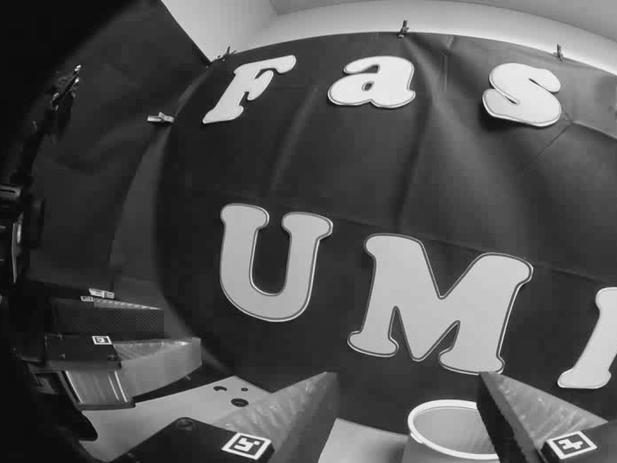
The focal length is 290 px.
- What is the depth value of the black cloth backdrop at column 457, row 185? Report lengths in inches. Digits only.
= 20.8
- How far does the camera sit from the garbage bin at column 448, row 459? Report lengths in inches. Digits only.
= 9.1
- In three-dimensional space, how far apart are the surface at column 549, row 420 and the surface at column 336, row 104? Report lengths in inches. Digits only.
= 31.9
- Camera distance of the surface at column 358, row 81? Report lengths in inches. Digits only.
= 27.8
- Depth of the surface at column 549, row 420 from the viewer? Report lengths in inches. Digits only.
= 2.0
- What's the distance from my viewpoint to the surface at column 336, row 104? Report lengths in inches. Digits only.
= 27.8
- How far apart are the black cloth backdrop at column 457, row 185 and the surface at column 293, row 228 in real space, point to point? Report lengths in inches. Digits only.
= 15.4
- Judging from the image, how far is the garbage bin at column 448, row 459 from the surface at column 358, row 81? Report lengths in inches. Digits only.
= 38.5
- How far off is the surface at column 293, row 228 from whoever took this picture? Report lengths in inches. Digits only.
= 26.8
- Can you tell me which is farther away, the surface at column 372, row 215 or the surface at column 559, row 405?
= surface at column 372, row 215
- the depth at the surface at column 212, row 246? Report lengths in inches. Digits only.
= 31.6
